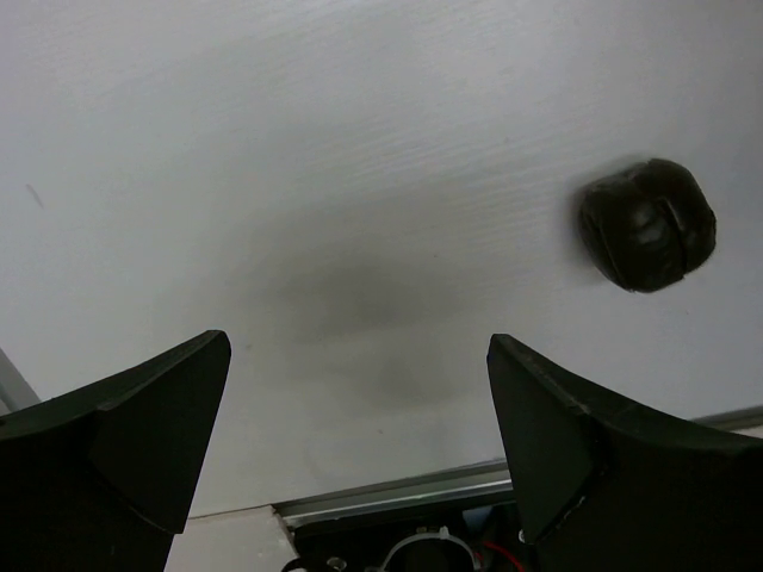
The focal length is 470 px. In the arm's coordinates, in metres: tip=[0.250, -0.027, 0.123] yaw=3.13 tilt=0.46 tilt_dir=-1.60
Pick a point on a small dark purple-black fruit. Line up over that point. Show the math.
Small dark purple-black fruit: pixel (647, 219)
Going straight down, the gripper lands at: (363, 234)
Error right in the picture: about 0.121 m
Error up in the picture: about 0.023 m
Picture right, in the arm's axes = (cos(yaw), sin(yaw)) = (cos(3.13), sin(3.13)) = (-1.000, 0.012)
Picture up, in the arm's axes = (-sin(yaw), cos(yaw)) = (-0.012, -1.000)
Move = error right * picture right + error up * picture up = 0.121 * (-1.000, 0.012) + 0.023 * (-0.012, -1.000) = (-0.121, -0.022) m
New position = tip + move = (0.250, -0.027) + (-0.121, -0.022) = (0.129, -0.049) m
Length of the move = sqrt((-0.121)^2 + (-0.022)^2) = 0.123 m
Lined up before moving (within 0.02 m)? 0.123 >= 0.02, so no
